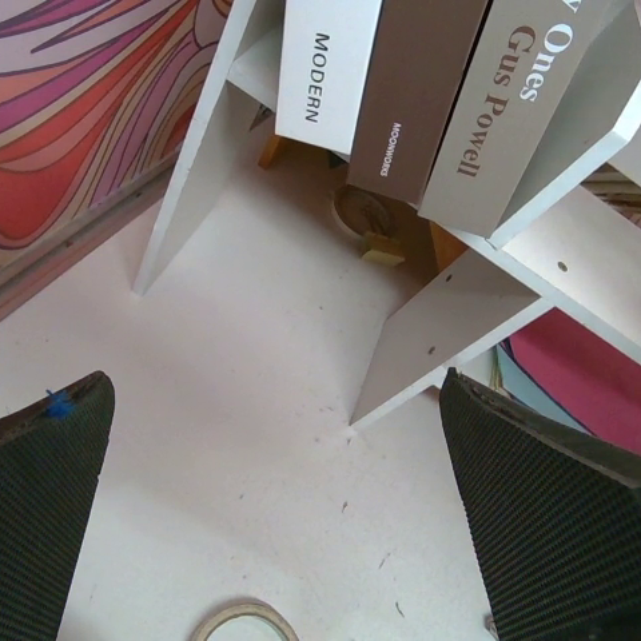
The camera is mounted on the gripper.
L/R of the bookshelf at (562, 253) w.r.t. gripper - right
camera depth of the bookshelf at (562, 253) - 34.7 cm
